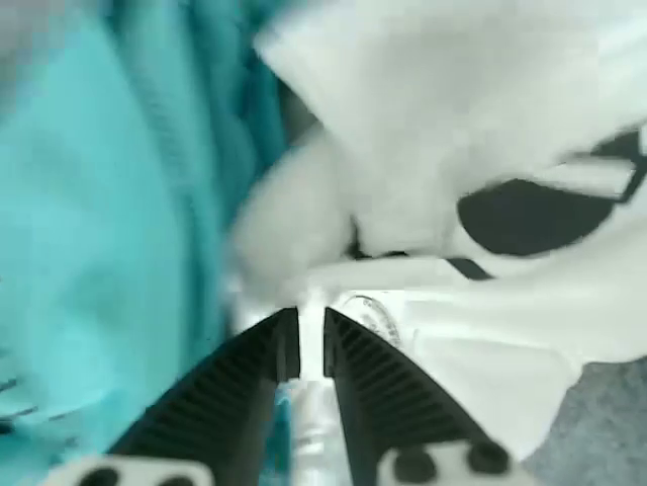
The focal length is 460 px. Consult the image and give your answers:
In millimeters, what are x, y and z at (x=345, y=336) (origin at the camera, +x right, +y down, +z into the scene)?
(6, 24, 120)

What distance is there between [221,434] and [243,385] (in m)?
0.015

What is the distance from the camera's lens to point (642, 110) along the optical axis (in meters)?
0.135

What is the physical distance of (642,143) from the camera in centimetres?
13.6

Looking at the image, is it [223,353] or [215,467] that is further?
[223,353]

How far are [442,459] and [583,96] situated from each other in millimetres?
117

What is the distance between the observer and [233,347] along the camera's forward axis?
11.4cm

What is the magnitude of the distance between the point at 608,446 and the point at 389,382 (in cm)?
13.5

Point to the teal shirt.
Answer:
(102, 224)

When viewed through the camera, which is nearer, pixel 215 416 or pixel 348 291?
pixel 215 416

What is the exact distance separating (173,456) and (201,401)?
1.5cm

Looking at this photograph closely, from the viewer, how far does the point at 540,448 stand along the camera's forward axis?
0.598 feet

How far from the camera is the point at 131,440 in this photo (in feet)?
0.276

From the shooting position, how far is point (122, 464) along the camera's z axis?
0.074m

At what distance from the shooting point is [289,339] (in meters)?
0.125

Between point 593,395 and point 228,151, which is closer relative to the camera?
point 228,151

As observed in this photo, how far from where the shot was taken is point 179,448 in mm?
83

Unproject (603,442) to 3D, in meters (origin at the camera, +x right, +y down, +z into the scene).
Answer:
(0.111, 0.078, 0.179)
